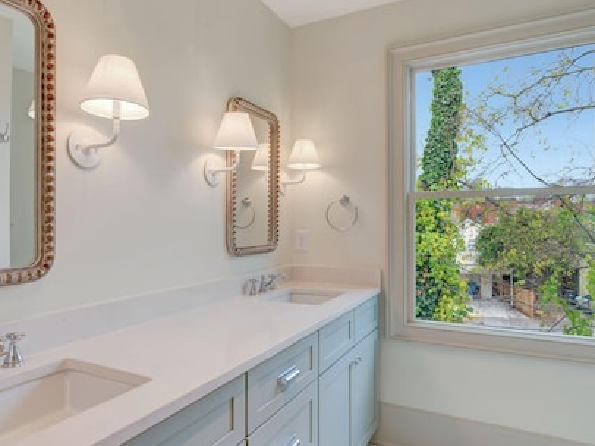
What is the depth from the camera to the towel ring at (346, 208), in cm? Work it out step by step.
Opposite edges: (327, 225), (357, 206)
Real size across the line of sight ≈ 20.8 cm
Size in pixels = sqrt((357 - 327)^2 + (225 - 206)^2) = 36 px
Focal length ≈ 440 px
Depth = focal length * real size / size in pixels = 440 * 20.8 / 36 = 254.2 cm
